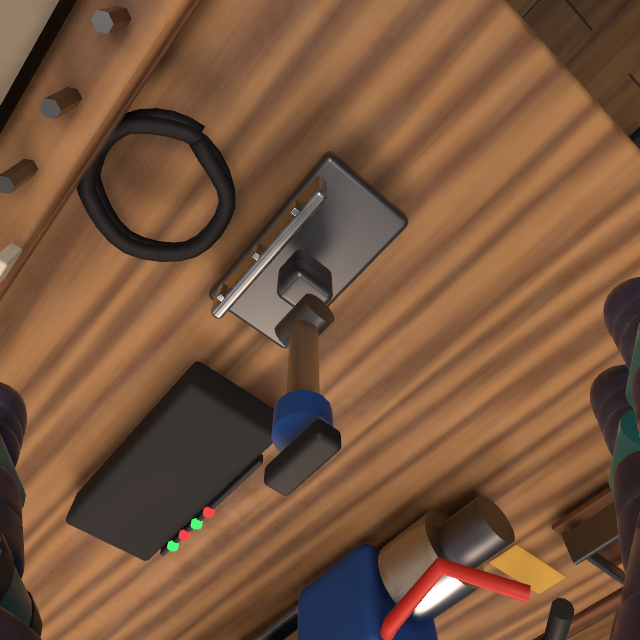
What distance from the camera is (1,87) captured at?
0.466 metres

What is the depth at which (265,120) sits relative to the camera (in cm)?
63.2

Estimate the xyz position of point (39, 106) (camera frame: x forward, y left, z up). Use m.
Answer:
(0.455, 0.213, 0.162)

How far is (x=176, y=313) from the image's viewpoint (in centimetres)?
74.9

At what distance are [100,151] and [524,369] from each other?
1.904 feet

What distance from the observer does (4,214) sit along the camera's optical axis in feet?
1.804

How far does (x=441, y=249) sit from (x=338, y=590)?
55.5 cm

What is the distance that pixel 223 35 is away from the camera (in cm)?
59.0

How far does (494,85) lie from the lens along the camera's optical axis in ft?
2.025

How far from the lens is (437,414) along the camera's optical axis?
0.836 meters

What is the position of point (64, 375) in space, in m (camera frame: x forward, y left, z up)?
(0.794, 0.339, -0.074)

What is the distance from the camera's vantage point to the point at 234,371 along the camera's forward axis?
79.5 cm

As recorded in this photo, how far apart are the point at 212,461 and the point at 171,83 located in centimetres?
46.7

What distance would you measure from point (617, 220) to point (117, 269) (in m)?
0.591

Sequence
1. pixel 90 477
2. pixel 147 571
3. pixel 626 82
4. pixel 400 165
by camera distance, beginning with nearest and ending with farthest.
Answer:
pixel 400 165 < pixel 90 477 < pixel 147 571 < pixel 626 82

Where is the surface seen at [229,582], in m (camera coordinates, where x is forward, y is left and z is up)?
(1.015, 0.154, -0.445)

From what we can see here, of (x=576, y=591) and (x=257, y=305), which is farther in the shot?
(x=576, y=591)

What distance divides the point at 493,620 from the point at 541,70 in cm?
92.8

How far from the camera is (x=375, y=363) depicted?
79.1cm

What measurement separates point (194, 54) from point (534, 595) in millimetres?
1003

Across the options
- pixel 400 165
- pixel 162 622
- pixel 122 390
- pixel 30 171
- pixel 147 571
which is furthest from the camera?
pixel 162 622

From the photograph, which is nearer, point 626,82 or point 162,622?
point 162,622

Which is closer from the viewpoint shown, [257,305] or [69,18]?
[69,18]
